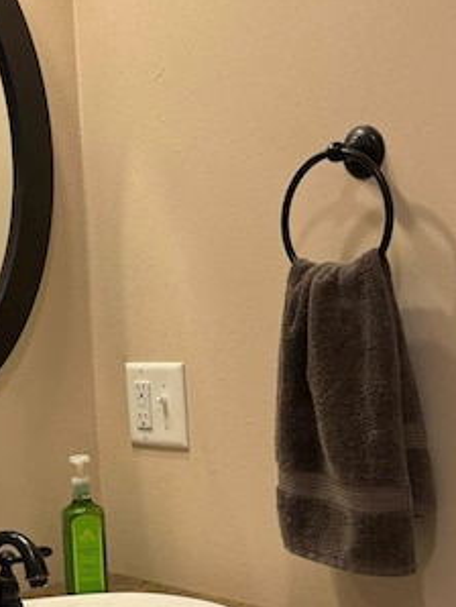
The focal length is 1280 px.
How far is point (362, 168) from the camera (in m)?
1.548
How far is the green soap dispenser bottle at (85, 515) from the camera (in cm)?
186.0
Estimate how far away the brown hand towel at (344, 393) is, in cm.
149.5
